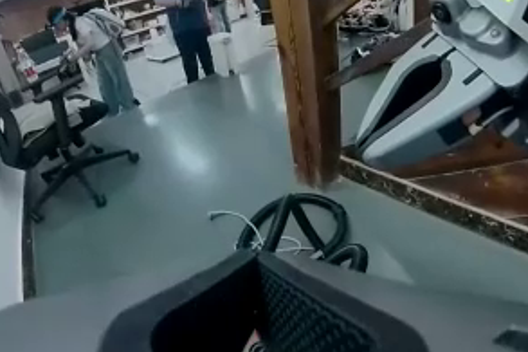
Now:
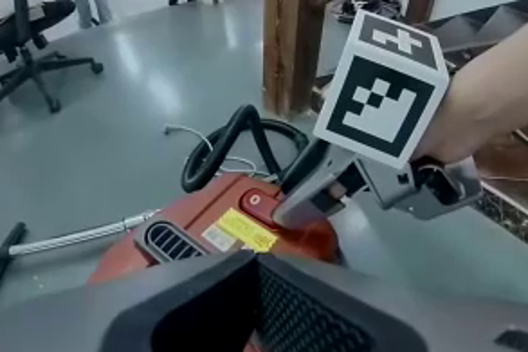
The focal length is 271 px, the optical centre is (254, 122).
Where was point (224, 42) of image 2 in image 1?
[245, 110]
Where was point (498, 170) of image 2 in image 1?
[523, 209]
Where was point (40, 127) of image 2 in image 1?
[88, 220]
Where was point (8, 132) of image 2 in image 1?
[58, 227]
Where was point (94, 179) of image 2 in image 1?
[152, 272]
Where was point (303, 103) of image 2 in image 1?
[333, 172]
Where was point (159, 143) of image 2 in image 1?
[205, 227]
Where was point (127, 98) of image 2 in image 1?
[165, 182]
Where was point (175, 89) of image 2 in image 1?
[211, 172]
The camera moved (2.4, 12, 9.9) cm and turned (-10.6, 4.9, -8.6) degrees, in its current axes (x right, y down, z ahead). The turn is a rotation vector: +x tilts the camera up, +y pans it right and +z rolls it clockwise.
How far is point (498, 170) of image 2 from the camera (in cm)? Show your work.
In image 1: (523, 209)
Lens distortion: too large to triangulate
Depth ≈ 62.5 cm
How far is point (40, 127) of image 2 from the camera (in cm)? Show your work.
In image 1: (88, 220)
Lens distortion: too large to triangulate
Depth ≈ 105.2 cm
